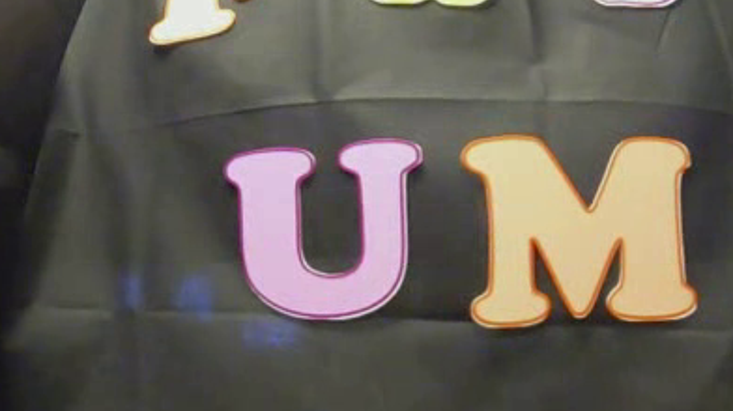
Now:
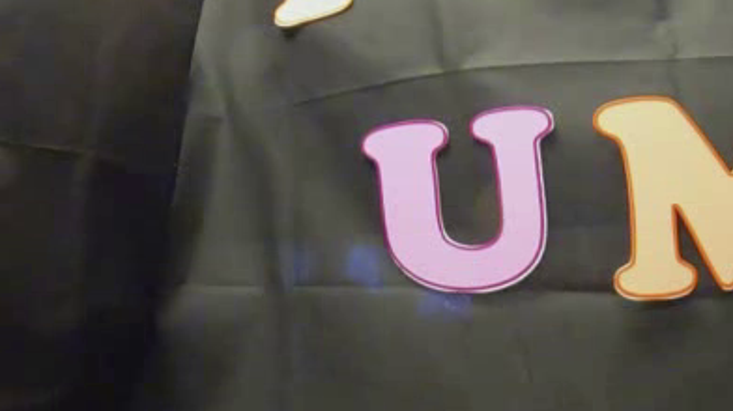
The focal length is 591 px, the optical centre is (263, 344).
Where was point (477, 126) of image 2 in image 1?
[345, 156]
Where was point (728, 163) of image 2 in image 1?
[586, 200]
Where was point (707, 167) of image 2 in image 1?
[566, 203]
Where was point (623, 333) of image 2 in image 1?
[477, 359]
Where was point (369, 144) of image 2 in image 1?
[232, 169]
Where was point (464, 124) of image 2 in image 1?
[332, 154]
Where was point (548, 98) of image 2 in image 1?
[418, 132]
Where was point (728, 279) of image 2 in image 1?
[579, 308]
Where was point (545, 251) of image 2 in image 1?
[403, 280]
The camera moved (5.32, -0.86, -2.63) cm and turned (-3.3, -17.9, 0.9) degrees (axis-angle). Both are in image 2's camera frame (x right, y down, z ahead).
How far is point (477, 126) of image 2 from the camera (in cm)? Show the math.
In image 1: (345, 156)
Lens distortion: too large to triangulate
Depth by eye ≈ 79.2 cm
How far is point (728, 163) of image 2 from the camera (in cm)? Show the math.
In image 1: (586, 200)
Lens distortion: too large to triangulate
Depth by eye ≈ 56.9 cm
